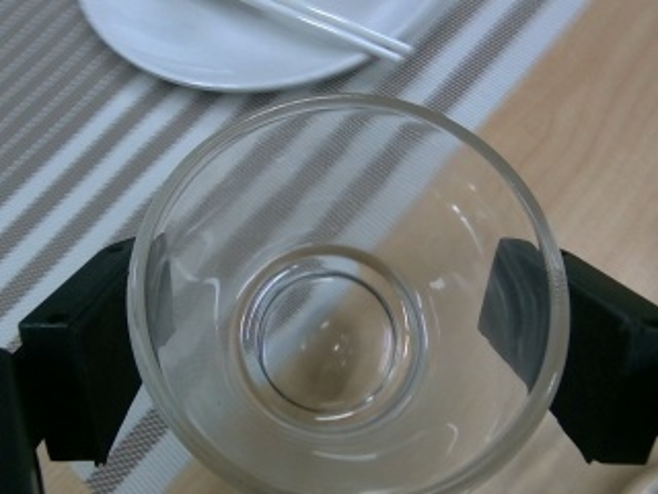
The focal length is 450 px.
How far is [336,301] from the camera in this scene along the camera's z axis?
164 millimetres

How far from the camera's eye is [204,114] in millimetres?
214

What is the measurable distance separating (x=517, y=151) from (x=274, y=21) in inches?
5.10

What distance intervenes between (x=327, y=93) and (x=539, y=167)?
10.1cm

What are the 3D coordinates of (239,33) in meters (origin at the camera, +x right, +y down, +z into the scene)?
(-0.045, -0.106, 0.218)

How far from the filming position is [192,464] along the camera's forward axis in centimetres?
16.9

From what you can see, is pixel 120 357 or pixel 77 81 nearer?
pixel 120 357

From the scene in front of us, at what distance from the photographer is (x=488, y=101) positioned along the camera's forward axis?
212mm

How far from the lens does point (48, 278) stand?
19.2 cm

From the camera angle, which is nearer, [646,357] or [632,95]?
[646,357]

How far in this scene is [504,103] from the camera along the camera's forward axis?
21.2 centimetres

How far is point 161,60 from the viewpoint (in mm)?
208

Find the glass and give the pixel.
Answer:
(342, 213)

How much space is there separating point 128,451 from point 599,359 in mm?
169

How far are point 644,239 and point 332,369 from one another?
0.139 metres

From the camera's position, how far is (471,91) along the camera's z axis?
0.701ft

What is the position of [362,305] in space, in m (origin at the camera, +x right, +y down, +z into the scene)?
(0.012, 0.021, 0.163)

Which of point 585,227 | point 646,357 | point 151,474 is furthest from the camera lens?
point 585,227
